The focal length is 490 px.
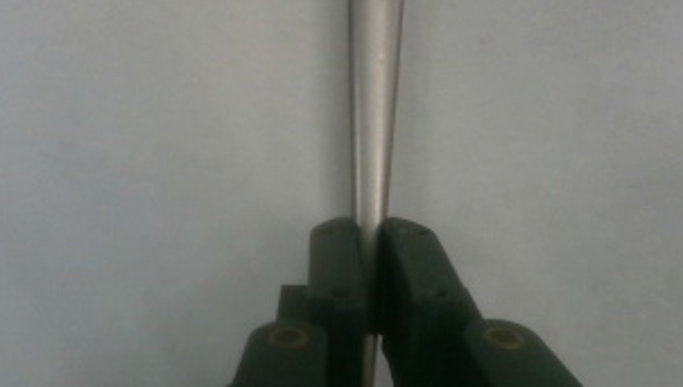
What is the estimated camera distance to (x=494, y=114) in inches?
4.85

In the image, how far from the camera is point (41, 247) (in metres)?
0.116

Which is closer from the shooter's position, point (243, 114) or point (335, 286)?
point (335, 286)

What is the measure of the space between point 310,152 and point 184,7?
4.6 cm

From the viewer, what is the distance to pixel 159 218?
0.118 metres

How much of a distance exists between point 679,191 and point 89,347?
152mm

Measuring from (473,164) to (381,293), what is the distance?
0.047m

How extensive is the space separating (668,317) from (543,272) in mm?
35

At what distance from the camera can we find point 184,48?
0.389 ft

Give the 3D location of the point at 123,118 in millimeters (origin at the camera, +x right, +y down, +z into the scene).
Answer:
(-53, -18, 118)

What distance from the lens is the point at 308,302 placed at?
0.074 meters

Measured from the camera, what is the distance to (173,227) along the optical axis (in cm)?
11.8

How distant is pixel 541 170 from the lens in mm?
124

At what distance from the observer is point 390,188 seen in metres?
0.113

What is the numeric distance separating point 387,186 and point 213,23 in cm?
5.7

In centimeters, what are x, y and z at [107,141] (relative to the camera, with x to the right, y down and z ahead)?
(-5.6, -1.2, 11.7)

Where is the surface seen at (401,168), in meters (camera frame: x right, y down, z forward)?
(0.014, -0.006, 0.120)

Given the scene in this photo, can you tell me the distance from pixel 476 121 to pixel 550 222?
0.104 ft

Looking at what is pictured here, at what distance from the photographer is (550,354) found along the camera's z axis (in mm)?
65

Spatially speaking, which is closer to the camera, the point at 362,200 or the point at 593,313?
the point at 362,200

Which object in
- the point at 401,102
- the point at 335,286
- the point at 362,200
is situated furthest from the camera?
the point at 401,102

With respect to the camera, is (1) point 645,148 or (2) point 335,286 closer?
(2) point 335,286

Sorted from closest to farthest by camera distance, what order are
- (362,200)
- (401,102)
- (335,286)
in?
1. (335,286)
2. (362,200)
3. (401,102)
